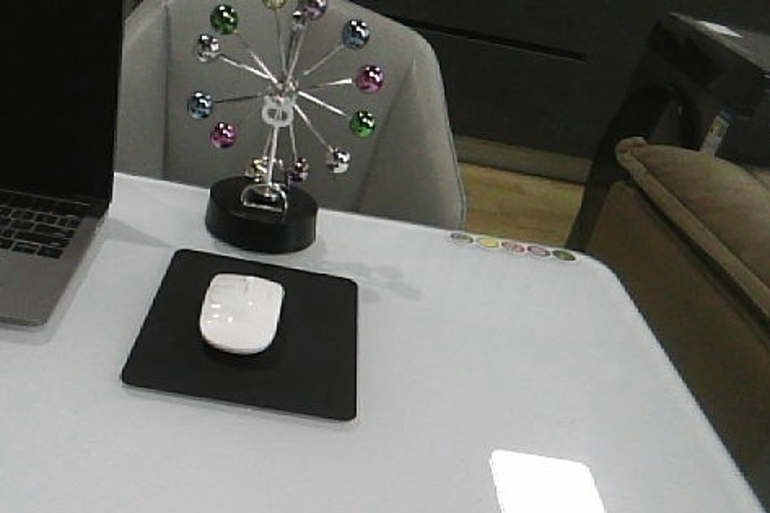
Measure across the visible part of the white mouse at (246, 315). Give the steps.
Actual size ≈ 5.7 cm
Opposite edges: (202, 305), (277, 322)
Size in the image = sqrt((277 - 202)^2 + (322 - 305)^2) = 77 px
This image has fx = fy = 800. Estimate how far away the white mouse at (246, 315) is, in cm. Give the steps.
Distance from the camera = focal length * actual size / size in the image = 800 * 5.7 / 77 = 59.2 cm
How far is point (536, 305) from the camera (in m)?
0.75
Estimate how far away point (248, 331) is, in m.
0.59
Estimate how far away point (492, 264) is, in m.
0.81
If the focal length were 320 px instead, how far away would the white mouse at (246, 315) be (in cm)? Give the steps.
Distance from the camera = focal length * actual size / size in the image = 320 * 5.7 / 77 = 23.7 cm
